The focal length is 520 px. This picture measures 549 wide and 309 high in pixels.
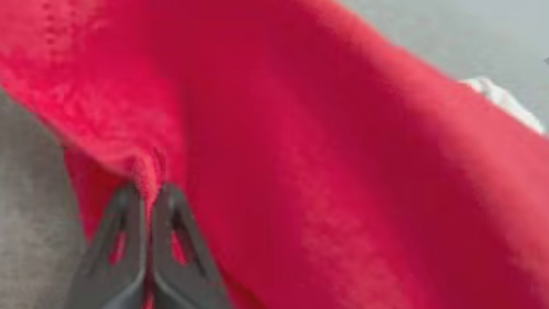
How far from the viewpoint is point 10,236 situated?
0.347ft

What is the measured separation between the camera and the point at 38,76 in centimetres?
11.1

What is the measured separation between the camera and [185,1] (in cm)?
11.6

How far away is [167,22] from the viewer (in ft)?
0.387

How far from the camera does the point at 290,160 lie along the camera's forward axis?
0.402ft

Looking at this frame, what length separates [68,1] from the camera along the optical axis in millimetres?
109

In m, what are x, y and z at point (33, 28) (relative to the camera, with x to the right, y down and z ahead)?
(-0.052, -0.028, 0.107)

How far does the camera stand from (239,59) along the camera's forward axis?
0.119 m

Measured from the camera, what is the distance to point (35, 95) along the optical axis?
0.109 meters

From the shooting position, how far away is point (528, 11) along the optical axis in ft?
3.295
